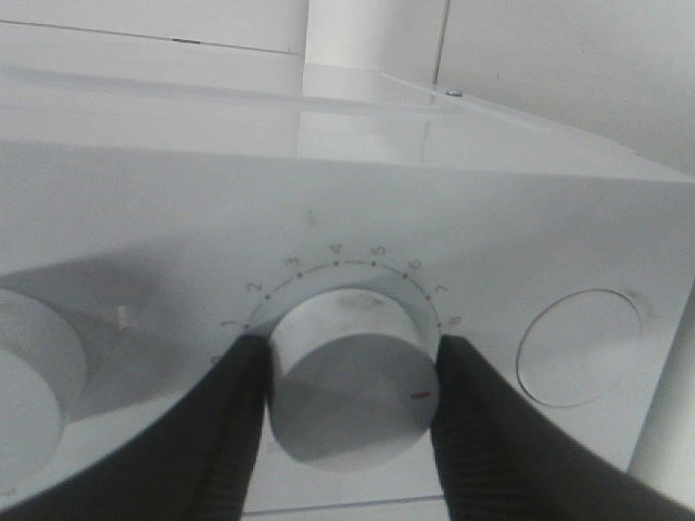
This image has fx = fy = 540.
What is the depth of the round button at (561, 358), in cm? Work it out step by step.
Real span ≈ 3.3 cm
Opposite edges: (520, 383), (637, 313)
Span in the image = √((637 - 520)² + (383 - 313)²) = 136 px
Depth = focal length × real span / span in the image = 540 × 3.3 / 136 = 13.1 cm
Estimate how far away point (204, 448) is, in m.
0.080
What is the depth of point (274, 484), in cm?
13.3
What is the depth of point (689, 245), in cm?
13.1
